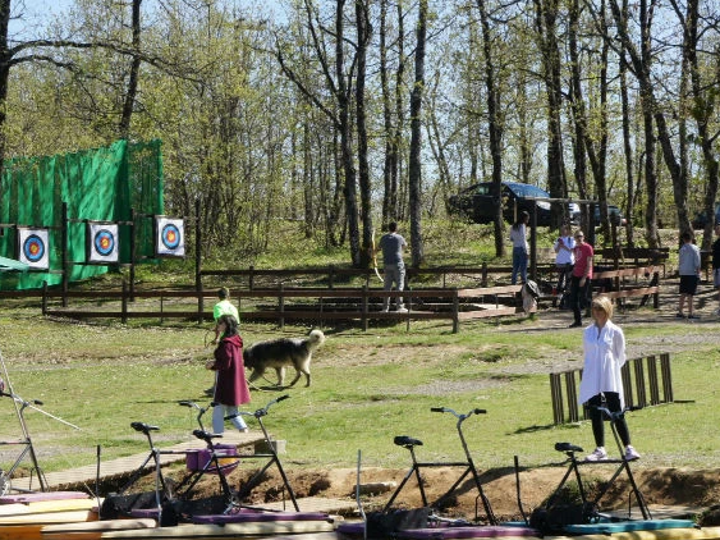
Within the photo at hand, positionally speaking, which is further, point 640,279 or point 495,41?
point 495,41

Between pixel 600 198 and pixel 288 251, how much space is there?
14.1 m

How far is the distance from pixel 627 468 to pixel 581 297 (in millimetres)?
17669

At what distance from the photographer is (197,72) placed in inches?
1387

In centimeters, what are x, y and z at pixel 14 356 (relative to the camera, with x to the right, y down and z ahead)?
(-671, 168, 2918)

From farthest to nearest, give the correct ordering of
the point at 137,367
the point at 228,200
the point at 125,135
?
the point at 228,200 → the point at 125,135 → the point at 137,367

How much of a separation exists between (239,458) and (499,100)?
33.4 meters

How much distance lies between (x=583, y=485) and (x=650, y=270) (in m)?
20.8

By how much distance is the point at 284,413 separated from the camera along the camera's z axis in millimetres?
20857

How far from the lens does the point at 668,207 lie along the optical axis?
7178 centimetres

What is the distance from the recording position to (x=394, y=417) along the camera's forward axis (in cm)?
1973

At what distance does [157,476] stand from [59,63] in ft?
71.1

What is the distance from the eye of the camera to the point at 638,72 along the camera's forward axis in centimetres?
3632

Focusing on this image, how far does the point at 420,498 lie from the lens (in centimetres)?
1520

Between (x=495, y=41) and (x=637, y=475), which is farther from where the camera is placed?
(x=495, y=41)

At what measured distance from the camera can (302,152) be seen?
65.2 metres

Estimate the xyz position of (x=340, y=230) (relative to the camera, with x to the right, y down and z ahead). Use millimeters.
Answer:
(-750, -1520, 58954)

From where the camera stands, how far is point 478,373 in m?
24.0

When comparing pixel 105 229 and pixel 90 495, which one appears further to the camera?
pixel 105 229

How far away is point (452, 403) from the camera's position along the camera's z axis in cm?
2057

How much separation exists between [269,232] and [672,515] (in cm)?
4537

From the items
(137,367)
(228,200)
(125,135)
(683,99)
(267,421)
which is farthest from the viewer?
(228,200)

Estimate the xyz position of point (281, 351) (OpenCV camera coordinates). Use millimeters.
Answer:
(-1221, 1271, 23638)
